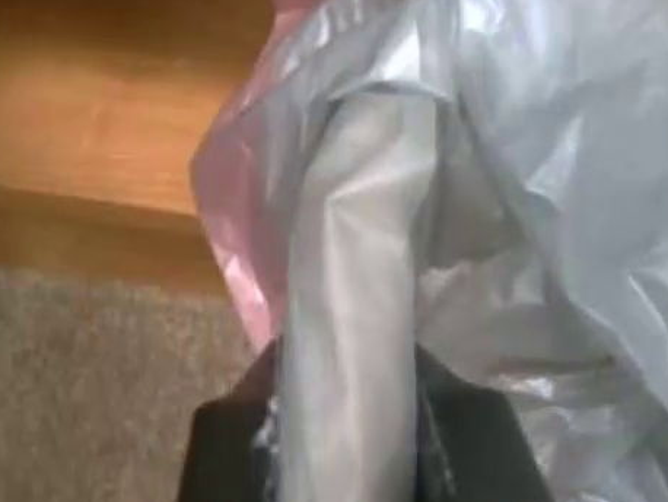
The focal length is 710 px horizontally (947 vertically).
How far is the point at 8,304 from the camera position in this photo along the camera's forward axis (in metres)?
0.367

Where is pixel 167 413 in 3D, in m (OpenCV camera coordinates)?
(-0.085, 0.063, 0.352)

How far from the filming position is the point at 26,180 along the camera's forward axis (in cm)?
35.6

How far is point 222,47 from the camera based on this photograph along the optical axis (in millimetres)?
372

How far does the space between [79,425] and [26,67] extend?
0.140m

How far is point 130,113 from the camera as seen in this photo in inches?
13.82

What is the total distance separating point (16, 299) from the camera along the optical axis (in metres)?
0.368

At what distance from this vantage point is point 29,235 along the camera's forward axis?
0.370m

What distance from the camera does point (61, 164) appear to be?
35.6cm

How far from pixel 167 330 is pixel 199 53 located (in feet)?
0.359

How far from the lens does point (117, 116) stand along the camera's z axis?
1.152 feet

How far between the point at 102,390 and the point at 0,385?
53 mm

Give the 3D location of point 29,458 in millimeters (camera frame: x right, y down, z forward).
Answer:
(-150, 77, 335)

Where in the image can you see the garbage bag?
(610, 121)

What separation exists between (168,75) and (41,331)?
0.397 ft
